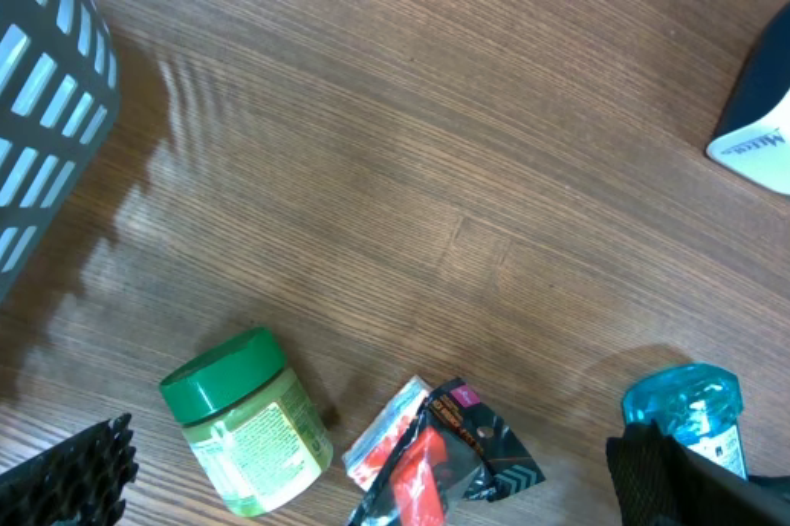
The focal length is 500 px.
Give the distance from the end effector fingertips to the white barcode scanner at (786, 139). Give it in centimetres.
34.8 cm
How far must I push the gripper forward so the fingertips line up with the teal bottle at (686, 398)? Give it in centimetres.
18.4 cm
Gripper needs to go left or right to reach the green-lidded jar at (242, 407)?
left
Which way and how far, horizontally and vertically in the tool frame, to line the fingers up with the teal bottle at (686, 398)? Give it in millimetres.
208 mm right; 141 mm down
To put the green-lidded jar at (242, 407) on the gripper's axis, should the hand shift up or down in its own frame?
down
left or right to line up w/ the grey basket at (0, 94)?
left
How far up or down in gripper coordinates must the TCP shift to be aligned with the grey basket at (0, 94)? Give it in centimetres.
5.6 cm up
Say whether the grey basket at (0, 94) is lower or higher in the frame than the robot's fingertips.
higher
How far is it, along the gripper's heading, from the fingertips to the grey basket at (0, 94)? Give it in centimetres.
9.6 cm
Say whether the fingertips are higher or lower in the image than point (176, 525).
higher
